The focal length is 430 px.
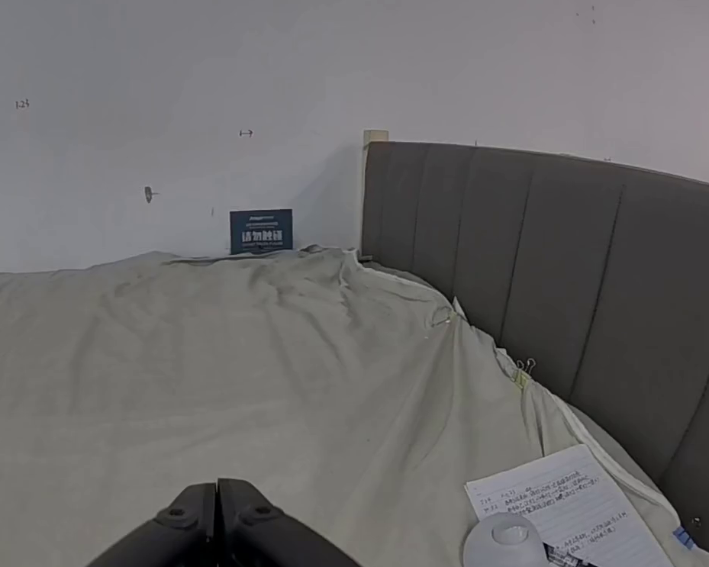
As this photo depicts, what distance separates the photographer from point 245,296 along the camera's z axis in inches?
31.66

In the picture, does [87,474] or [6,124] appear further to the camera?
[6,124]

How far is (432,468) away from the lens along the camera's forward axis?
0.414 m

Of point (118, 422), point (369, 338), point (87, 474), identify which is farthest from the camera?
point (369, 338)

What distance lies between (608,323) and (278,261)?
2.566 feet

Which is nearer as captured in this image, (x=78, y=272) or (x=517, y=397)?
(x=517, y=397)

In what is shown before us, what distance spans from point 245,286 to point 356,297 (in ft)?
0.760

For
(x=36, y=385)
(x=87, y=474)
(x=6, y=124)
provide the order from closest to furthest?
(x=87, y=474) → (x=36, y=385) → (x=6, y=124)

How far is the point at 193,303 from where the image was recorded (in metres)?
0.765

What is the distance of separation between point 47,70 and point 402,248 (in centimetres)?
100.5

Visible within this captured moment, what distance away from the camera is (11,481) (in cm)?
29.8

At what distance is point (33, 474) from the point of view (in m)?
0.316

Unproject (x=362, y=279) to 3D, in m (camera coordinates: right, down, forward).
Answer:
(0.018, -0.008, 0.899)

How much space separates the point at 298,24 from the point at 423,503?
115.4 cm

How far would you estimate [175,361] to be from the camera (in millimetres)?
558

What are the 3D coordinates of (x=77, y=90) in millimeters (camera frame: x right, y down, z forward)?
(-684, -524, 893)

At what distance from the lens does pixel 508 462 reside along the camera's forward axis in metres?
0.423

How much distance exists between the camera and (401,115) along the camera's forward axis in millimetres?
1247

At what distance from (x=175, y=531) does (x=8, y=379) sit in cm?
57.6

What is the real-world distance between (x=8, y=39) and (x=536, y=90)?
1.662 m

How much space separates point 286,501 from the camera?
35.6 cm

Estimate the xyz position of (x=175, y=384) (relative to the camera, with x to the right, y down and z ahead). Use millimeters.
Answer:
(-221, 130, 504)

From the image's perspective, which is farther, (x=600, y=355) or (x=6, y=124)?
(x=6, y=124)
